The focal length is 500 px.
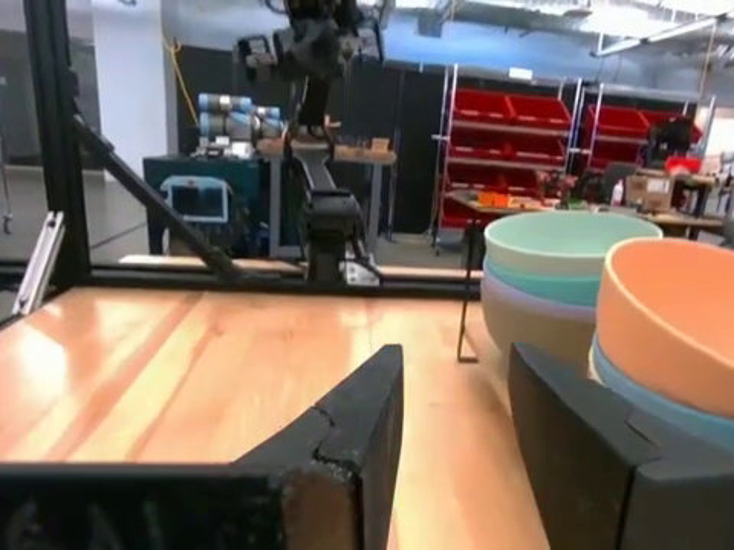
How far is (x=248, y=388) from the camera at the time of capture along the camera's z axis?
0.488 m

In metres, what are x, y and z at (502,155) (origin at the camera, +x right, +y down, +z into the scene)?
(1.221, -1.078, 4.384)

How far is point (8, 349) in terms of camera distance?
0.554 meters

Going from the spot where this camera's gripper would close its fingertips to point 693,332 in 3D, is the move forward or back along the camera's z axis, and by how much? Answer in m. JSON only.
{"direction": "forward", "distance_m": 0.163}

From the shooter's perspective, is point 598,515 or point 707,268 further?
point 707,268

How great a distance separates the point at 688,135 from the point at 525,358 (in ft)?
16.428

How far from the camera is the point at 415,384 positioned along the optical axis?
0.510 metres

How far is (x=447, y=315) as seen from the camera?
2.338ft

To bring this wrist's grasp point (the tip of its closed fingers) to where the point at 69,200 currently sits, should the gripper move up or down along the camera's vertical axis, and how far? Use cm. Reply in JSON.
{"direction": "up", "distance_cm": 12.0}

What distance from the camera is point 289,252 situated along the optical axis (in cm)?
303.9

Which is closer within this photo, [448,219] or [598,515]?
[598,515]

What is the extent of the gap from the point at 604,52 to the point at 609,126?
92.8 cm

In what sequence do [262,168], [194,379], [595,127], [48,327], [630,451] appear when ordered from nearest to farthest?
[630,451], [194,379], [48,327], [262,168], [595,127]

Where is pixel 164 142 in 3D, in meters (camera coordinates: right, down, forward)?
(-1.776, -1.166, 4.526)

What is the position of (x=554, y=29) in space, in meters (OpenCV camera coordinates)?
(1.865, -2.440, 4.794)

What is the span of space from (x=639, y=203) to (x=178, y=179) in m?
2.968

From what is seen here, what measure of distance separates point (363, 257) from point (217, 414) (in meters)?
0.413

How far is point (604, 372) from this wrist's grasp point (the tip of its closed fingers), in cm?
16.3

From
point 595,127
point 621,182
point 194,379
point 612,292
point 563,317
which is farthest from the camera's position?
point 595,127

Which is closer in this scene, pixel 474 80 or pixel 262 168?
pixel 262 168

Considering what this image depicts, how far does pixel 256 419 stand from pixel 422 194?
174.06 inches

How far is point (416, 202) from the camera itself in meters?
4.748

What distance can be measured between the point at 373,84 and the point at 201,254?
4096 millimetres

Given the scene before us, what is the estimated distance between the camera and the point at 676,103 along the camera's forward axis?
15.134 feet

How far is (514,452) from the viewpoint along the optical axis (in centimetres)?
40.2

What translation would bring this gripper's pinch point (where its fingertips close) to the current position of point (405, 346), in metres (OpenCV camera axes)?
(0.029, 0.067, 0.496)

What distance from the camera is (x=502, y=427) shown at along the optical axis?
440 millimetres
